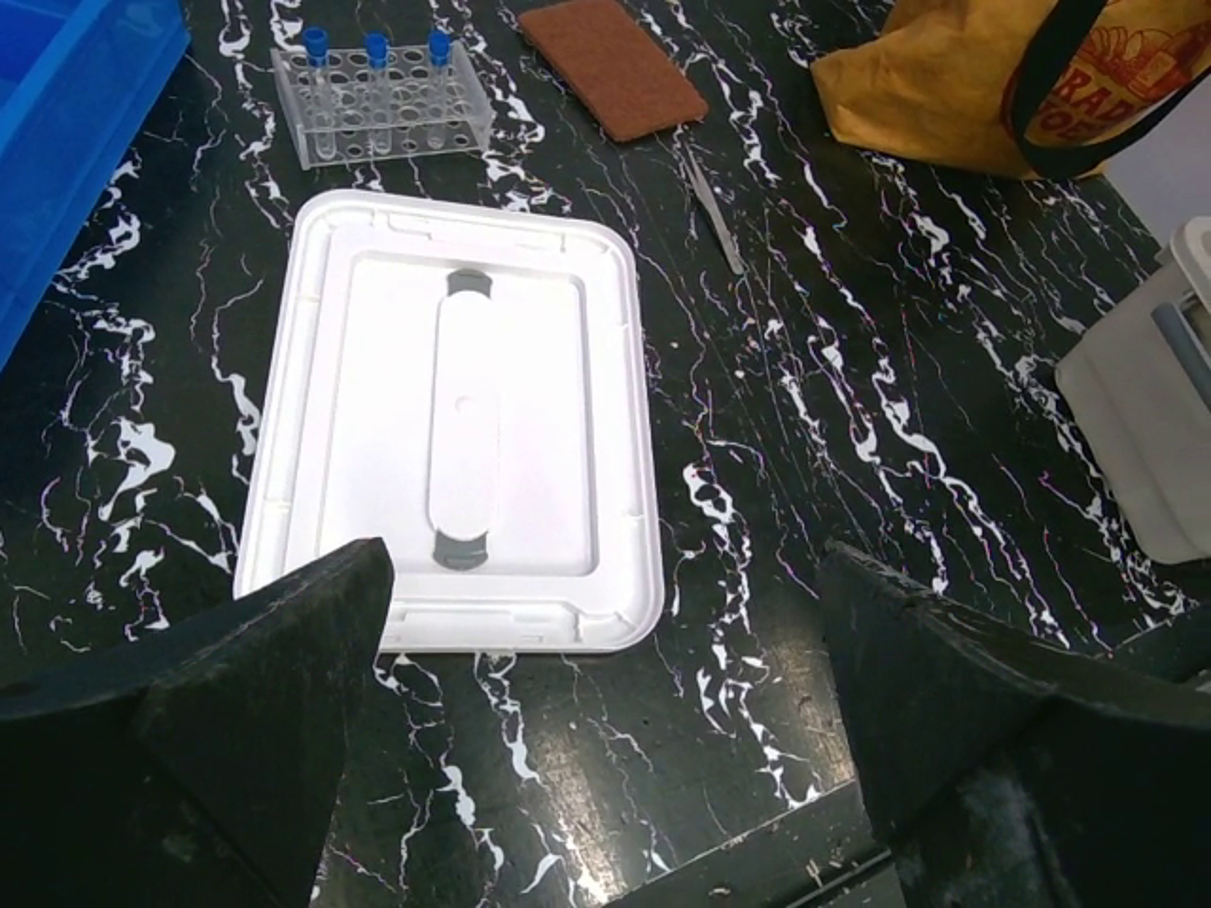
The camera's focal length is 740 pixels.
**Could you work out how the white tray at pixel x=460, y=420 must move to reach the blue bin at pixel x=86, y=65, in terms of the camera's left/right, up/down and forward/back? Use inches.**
Left: 8.1 inches, then up: 7.8 inches, then back: 1.0 inches.

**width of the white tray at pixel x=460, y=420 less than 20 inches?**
Yes.

